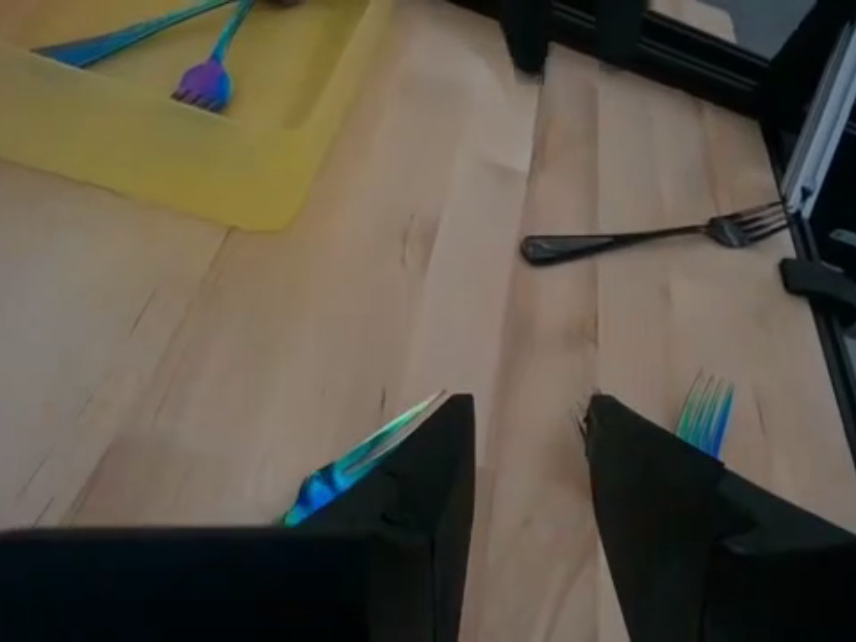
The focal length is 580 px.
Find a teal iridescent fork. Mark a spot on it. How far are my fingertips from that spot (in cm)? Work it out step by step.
Where the fingertips would meet: at (542, 427), depth: about 11.0 cm
Teal iridescent fork: at (701, 427), depth: about 27.8 cm
Ahead = object depth - fingertip depth = 27.8 - 11.0 = 16.8 cm
Right of the fingertips: about 9.3 cm
Down from the fingertips: about 3.0 cm
Straight-line distance = sqrt(ahead^2 + right^2 + down^2) = sqrt(16.8^2 + 9.3^2 + 3.0^2) = 19.4 cm
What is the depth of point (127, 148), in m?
0.228
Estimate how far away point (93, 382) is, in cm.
20.9
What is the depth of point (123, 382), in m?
0.213
